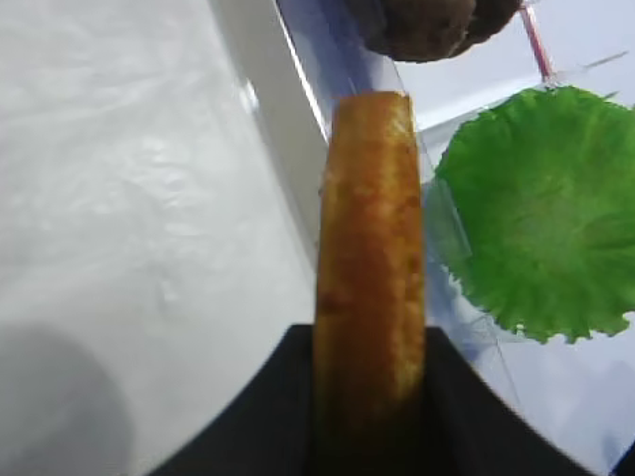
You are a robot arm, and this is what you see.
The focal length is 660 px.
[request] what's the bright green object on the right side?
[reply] It looks like a piece of lettuce.
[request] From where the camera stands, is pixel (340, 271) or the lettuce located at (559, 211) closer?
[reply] pixel (340, 271)
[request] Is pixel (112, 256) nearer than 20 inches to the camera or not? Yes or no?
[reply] yes
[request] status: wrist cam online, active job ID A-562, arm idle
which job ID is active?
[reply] The active job ID is A-562.
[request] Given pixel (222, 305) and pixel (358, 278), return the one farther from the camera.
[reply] pixel (222, 305)
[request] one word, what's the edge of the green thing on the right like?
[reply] Ruffled
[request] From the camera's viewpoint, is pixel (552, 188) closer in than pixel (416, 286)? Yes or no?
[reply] no
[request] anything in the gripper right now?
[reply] a long orange-brown piece
